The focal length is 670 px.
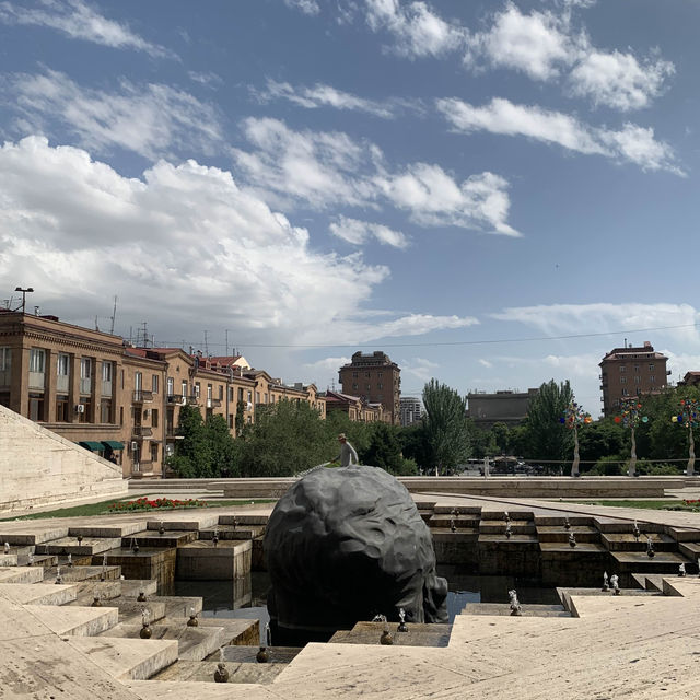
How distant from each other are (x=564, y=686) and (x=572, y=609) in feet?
9.95

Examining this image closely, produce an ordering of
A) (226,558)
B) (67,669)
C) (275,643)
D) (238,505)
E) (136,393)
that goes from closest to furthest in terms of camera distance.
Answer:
1. (67,669)
2. (275,643)
3. (226,558)
4. (238,505)
5. (136,393)

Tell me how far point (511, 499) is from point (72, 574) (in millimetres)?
15300

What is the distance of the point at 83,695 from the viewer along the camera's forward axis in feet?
17.1

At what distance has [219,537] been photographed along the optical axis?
604 inches

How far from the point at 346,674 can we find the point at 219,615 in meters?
6.93

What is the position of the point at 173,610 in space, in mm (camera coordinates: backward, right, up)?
(-9250, -2454, -3624)

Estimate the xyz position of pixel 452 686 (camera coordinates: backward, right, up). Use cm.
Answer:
(-514, 79, -260)

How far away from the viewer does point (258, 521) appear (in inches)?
643

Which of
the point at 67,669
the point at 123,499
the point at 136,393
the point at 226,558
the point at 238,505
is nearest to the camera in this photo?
the point at 67,669

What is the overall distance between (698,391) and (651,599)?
157 ft

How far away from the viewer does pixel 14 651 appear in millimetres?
6250

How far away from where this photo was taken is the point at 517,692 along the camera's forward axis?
16.2ft

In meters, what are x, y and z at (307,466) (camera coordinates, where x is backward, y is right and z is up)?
(-33.72, -2.13, -5.90)

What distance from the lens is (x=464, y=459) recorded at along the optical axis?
61312 millimetres

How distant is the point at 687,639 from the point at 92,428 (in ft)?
131

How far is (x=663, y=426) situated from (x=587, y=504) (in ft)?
100

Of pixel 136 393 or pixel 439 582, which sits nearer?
pixel 439 582

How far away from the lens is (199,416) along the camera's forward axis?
50.8m

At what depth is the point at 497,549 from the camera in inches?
571

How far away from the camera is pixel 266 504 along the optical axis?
21172 mm

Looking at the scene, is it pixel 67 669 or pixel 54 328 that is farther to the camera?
pixel 54 328

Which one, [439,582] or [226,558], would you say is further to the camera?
[226,558]
